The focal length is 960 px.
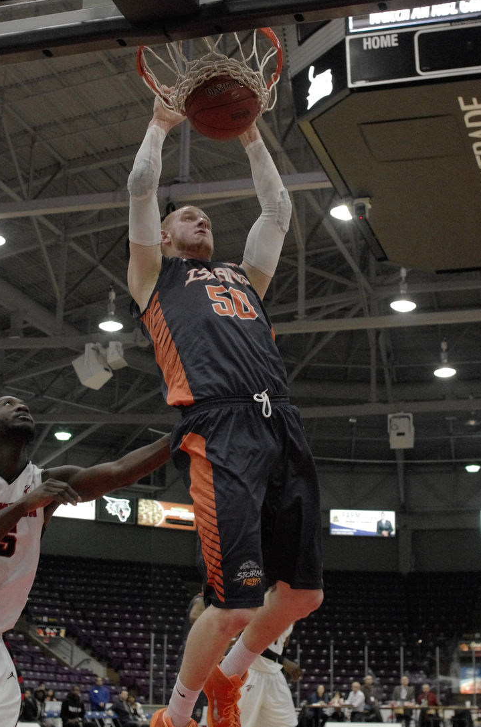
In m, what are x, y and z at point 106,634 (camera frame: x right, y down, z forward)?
(-3.52, 7.11, 25.58)

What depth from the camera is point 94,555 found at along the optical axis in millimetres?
28016

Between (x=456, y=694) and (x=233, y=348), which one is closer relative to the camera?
(x=233, y=348)

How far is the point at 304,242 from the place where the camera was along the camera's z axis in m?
15.6

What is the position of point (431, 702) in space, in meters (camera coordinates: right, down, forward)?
(4.12, 7.32, 21.39)

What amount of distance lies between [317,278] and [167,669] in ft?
34.6

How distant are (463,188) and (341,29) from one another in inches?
52.6

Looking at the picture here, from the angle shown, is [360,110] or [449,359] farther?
[449,359]

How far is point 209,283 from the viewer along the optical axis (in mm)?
3519

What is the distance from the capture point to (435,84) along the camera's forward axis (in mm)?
5295

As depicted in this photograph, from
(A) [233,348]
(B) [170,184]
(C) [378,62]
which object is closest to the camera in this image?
(A) [233,348]

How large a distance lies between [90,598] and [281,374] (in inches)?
952

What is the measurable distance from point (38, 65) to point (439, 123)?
8.70 m

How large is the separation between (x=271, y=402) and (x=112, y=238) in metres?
15.6

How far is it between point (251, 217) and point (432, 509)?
15.5 meters

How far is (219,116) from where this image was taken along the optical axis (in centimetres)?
365

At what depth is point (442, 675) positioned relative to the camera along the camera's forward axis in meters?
26.3

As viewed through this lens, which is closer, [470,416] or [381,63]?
[381,63]

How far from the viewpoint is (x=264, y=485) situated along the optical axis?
3.14 m

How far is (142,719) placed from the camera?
18492 millimetres

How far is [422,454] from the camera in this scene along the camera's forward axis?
99.9 ft

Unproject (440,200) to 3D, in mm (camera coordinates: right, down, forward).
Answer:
(1293, -1054, 6226)

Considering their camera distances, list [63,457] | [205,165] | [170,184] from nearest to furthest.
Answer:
[170,184] → [205,165] → [63,457]
